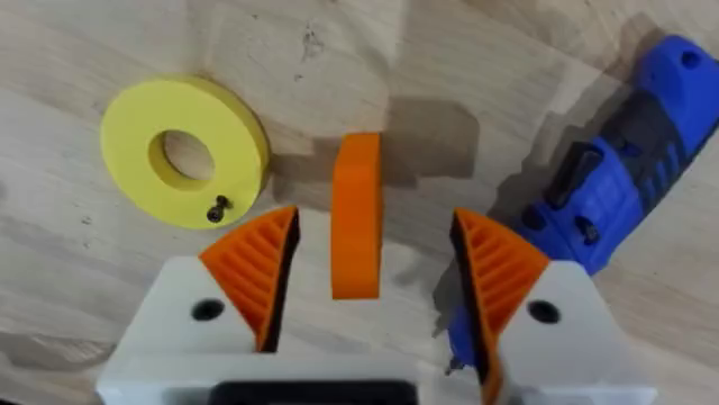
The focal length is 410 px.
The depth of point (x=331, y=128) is 229 mm.
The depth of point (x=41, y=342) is 335 mm.
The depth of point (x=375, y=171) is 184 mm.
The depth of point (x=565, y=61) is 204 mm.
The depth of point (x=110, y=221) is 270 mm.
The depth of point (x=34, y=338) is 333 mm.
